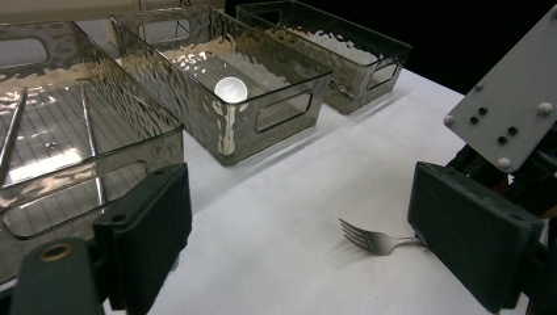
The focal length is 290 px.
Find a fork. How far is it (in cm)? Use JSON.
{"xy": [373, 242], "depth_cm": 25.3}
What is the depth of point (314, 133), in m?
0.37
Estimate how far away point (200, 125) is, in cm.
29.6
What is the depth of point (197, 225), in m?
0.24
